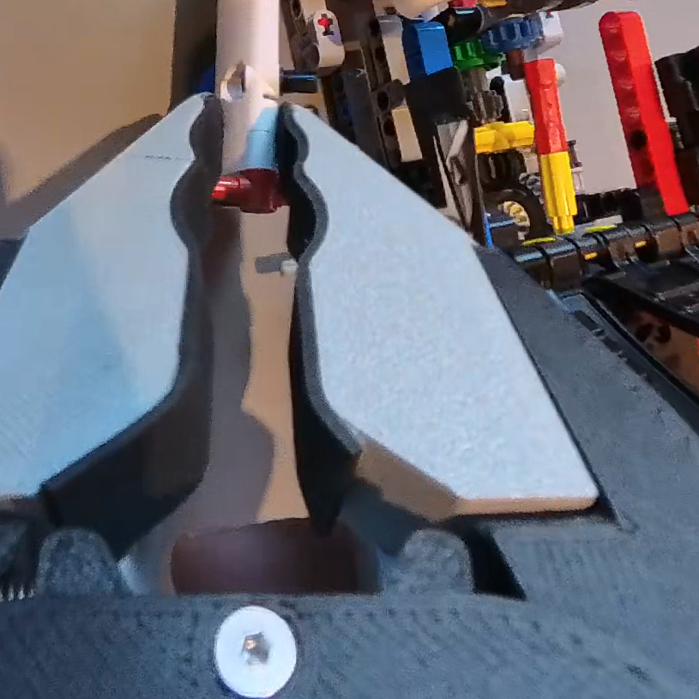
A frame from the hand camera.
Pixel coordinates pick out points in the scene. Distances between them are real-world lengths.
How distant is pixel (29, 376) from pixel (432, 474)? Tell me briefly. Just about 4.3 centimeters.
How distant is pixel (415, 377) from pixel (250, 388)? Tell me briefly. Just about 11.3 centimeters.
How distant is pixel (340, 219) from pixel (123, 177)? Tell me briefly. Just about 3.5 centimeters.
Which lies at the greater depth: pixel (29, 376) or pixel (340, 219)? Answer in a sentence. It's pixel (340, 219).
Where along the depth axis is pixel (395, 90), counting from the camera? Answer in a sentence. Its depth is about 17.8 centimeters.
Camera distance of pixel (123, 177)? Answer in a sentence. That's 10.1 centimeters.
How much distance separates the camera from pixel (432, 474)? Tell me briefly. Approximately 7.3 centimeters.
